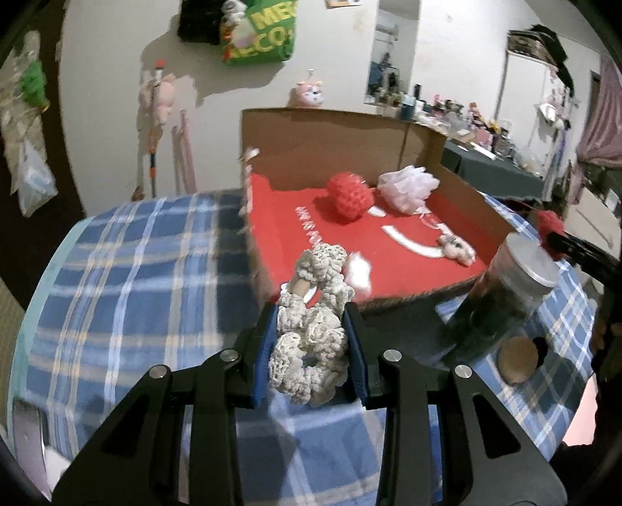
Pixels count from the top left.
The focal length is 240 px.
How far does the red knitted ball seen at [348, 195] lie from the point of view of this shot in mm? Just the number.
Answer: 305
Ranking the white wad seen at [358, 269] and pixel [355, 209] by distance from the camera, which comes out farther?
Answer: pixel [355, 209]
How much extra distance from the camera does the open cardboard box seen at [389, 241] have compared with the cream crocheted scrunchie seen at [311, 335] in mm? Just the number.
Answer: 209
camera to the small furry toy seen at [455, 247] distance pls
[mm] Just the number.
Answer: 293
The blue checked bedspread seen at [128, 273] nearer to the lens than pixel [365, 445]? Reply YES or NO.
Answer: NO
what is distance of pixel [369, 251] to the camera
[mm] Just the number.
Answer: 285
depth check: pixel [380, 232] beyond pixel [213, 186]? Reply YES or NO.
Answer: NO
Is pixel [375, 231] at less than 220 millimetres from the camera? Reply YES or NO.
Answer: NO
